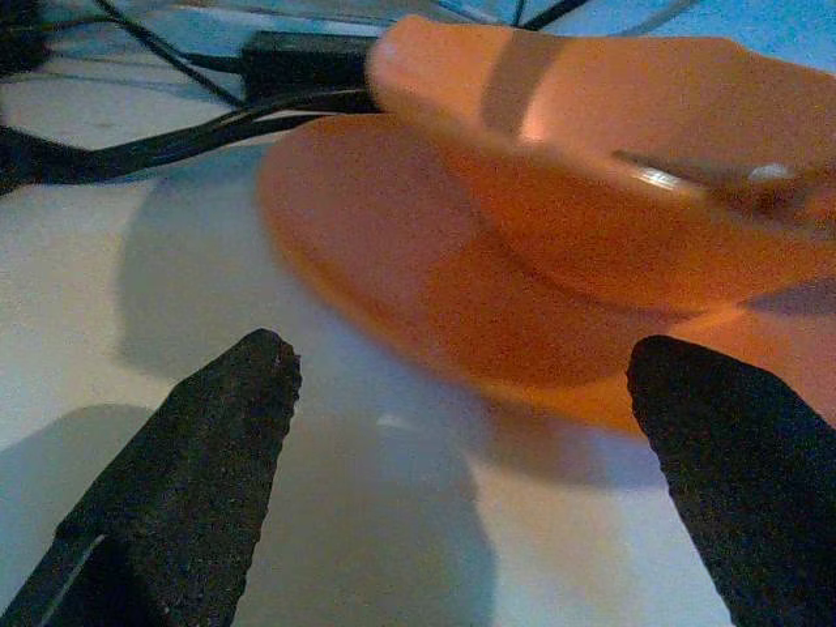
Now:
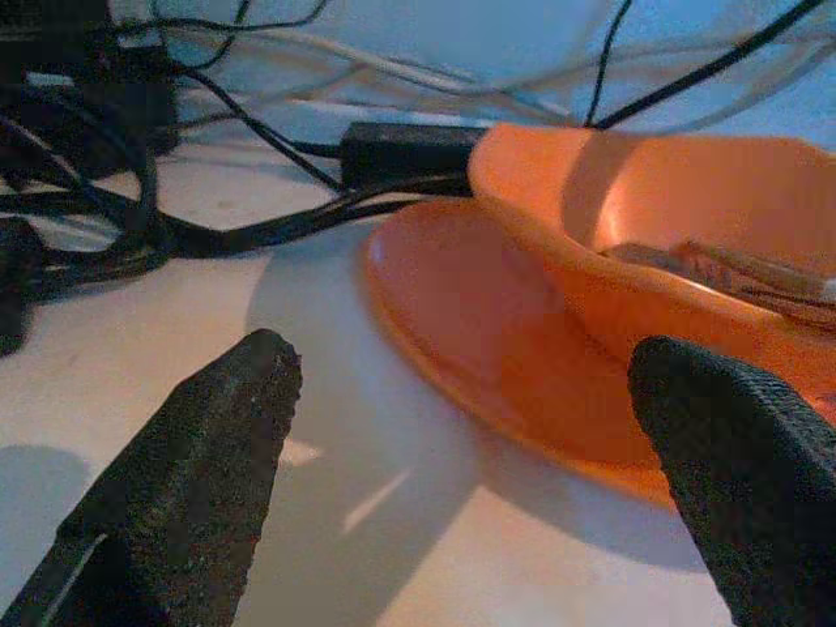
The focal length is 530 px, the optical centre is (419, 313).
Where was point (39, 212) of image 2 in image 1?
out of view
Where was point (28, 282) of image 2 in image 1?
out of view
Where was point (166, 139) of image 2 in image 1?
[32, 51]
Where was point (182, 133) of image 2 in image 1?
[54, 45]
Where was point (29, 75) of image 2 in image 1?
out of view
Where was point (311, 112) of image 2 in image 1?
[209, 22]
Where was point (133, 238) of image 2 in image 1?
out of view
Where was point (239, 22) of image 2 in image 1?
out of view
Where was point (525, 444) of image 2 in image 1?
[435, 368]
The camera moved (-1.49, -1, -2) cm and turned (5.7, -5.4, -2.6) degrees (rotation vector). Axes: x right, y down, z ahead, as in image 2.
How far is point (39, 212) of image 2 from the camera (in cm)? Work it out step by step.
Match in image 1: out of view, so can't triangulate
Depth ≈ 26.3 cm
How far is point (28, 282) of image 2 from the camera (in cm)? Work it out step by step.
Match in image 1: out of view, so can't triangulate
Depth ≈ 19.5 cm
